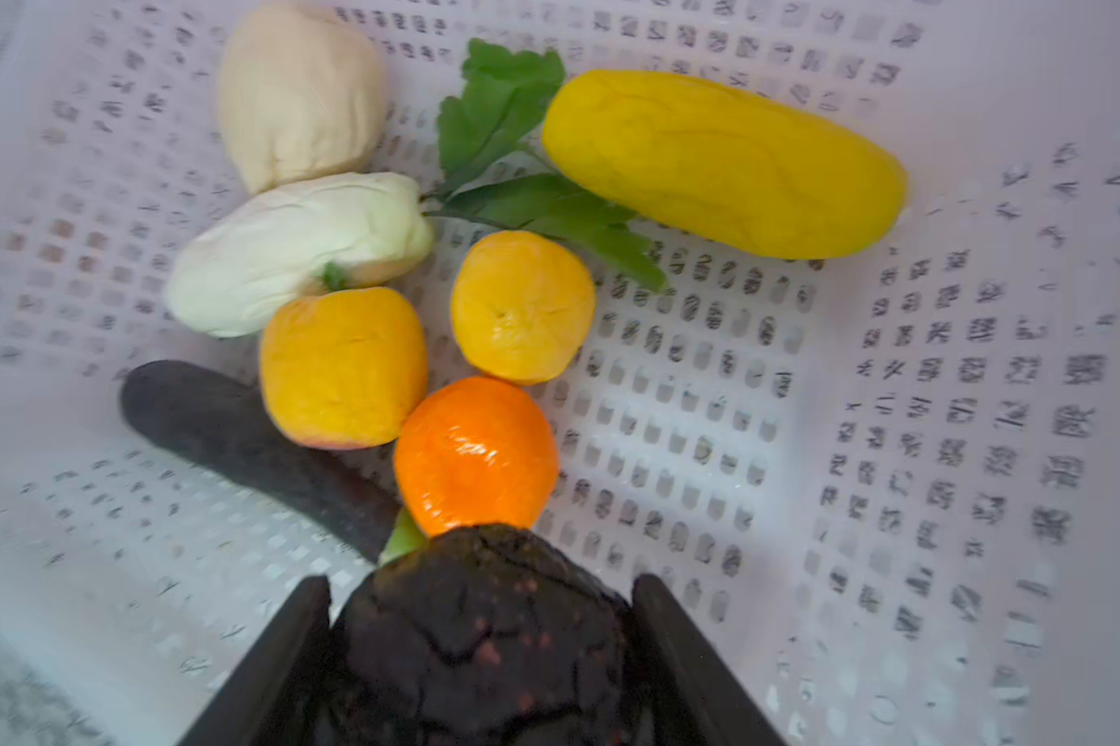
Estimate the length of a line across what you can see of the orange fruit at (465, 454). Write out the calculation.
Actual span ~ 5.8 cm
Edges: (394, 461), (556, 447)
Span in the image = sqrt((556 - 394)**2 + (461 - 447)**2) = 163 px
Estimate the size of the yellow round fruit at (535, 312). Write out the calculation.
Actual span ~ 5.2 cm
Edges: (454, 285), (589, 330)
Span in the image = sqrt((589 - 454)**2 + (330 - 285)**2) = 142 px
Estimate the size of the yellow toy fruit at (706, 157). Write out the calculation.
Actual span ~ 12.0 cm
Edges: (551, 105), (894, 221)
Span in the image = sqrt((894 - 551)**2 + (221 - 105)**2) = 362 px
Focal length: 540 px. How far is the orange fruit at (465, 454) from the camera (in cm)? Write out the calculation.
Depth = focal length * actual span / span in the image = 540 * 5.8 / 163 = 19.2 cm
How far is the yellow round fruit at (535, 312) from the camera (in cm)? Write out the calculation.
Depth = focal length * actual span / span in the image = 540 * 5.2 / 142 = 19.8 cm
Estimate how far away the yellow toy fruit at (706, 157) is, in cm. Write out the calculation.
Depth = focal length * actual span / span in the image = 540 * 12.0 / 362 = 17.9 cm
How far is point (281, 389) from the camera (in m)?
0.199
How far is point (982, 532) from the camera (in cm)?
12.4
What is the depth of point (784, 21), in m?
0.177
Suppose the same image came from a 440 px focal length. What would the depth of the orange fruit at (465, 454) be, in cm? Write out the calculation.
Depth = focal length * actual span / span in the image = 440 * 5.8 / 163 = 15.7 cm
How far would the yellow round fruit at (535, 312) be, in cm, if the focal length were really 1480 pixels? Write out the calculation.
Depth = focal length * actual span / span in the image = 1480 * 5.2 / 142 = 54.2 cm
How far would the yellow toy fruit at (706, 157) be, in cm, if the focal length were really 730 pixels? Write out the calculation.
Depth = focal length * actual span / span in the image = 730 * 12.0 / 362 = 24.2 cm
